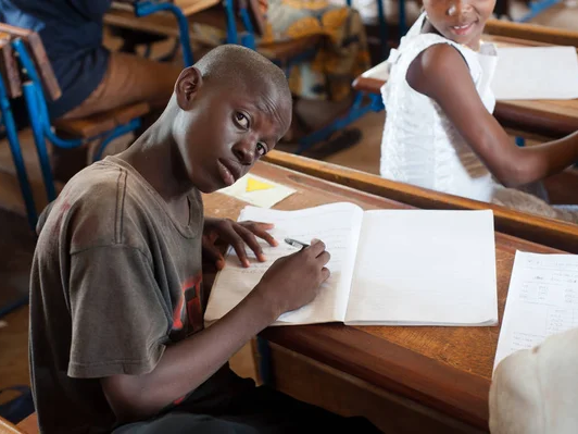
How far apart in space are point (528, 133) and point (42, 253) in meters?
1.30

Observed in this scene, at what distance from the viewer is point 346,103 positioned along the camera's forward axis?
3.98 m

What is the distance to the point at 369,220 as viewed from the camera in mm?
1425

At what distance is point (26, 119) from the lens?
2914 mm

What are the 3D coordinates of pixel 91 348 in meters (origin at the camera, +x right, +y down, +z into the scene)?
(-0.25, 0.17, 0.99)

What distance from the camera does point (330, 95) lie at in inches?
148

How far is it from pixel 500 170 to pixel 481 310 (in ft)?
1.89

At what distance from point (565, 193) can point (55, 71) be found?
1.77 meters

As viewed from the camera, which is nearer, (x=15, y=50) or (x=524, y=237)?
(x=524, y=237)

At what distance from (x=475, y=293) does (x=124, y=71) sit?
2.03 metres

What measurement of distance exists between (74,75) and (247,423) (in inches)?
75.5

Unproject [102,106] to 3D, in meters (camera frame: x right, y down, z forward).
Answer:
(-0.68, -0.41, 2.84)

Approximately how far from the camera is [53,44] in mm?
2778

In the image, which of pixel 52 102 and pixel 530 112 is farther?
pixel 52 102

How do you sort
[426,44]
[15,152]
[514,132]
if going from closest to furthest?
[426,44] < [514,132] < [15,152]

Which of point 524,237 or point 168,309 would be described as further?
point 524,237

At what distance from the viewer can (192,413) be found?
112 centimetres

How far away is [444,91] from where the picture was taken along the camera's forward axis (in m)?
1.62

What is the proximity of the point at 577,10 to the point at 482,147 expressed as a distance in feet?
13.7

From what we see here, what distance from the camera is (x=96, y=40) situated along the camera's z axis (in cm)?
290

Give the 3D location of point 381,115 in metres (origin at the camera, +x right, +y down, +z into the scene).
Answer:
(0.47, -0.51, 3.94)

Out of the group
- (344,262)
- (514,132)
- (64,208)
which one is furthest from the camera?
(514,132)

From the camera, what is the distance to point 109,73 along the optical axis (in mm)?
2849
